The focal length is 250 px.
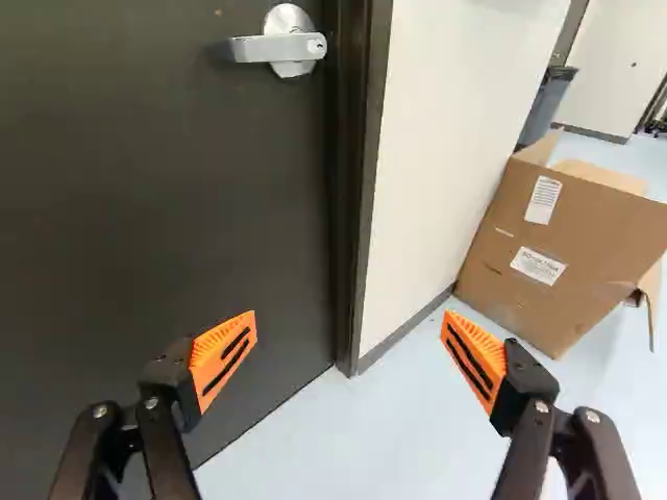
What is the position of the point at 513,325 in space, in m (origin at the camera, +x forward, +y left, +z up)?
(1.062, -0.738, -0.279)

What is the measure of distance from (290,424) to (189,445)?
0.28 meters

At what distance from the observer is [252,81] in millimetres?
332

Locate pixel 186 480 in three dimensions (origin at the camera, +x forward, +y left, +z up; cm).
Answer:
(7.8, 5.0, -7.1)

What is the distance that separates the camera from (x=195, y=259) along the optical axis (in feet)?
1.32

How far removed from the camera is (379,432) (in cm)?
77.5

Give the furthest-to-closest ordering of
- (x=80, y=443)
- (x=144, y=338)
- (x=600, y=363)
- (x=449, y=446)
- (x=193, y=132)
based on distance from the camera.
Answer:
(x=600, y=363) → (x=449, y=446) → (x=144, y=338) → (x=193, y=132) → (x=80, y=443)

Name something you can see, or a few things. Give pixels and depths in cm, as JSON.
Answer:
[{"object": "silver lever handle", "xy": [273, 49], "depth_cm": 27.4}]

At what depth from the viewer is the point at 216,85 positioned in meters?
0.31

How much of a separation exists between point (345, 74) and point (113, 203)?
36.2cm

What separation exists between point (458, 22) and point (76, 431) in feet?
2.09

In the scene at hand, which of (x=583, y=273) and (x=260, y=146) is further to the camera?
(x=583, y=273)

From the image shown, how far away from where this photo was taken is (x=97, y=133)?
0.859ft

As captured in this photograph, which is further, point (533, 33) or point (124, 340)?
point (533, 33)

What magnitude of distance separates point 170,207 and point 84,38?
0.610ft

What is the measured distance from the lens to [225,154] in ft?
1.16

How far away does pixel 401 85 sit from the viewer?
0.40 metres

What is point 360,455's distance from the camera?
2.389 ft
